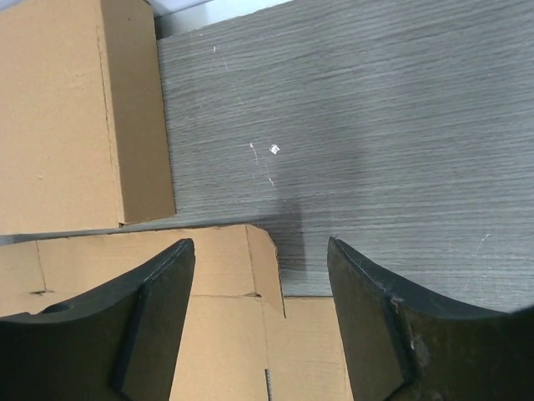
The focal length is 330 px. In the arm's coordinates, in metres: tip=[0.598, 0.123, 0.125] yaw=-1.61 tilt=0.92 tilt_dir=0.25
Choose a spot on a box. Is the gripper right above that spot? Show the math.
Box: pixel (84, 149)
Going straight down, the gripper lands at: (308, 227)
Gap right in the picture ≈ -0.152 m
Gap up in the picture ≈ 0.058 m
Picture right, in the arm's axes = (cos(yaw), sin(yaw)) = (cos(-1.61), sin(-1.61)) = (-0.039, -0.999)
Picture up, in the arm's axes = (-sin(yaw), cos(yaw)) = (0.999, -0.039)
Move = gap right × picture right + gap up × picture up = -0.152 × (-0.039, -0.999) + 0.058 × (0.999, -0.039) = (0.064, 0.150) m
New position = tip + move = (0.598, 0.123) + (0.064, 0.150) = (0.662, 0.273) m
Length of the move = √(0.064² + 0.150²) = 0.163 m
Lined up (within 0.02 m)? 0.163 ≥ 0.02, so no
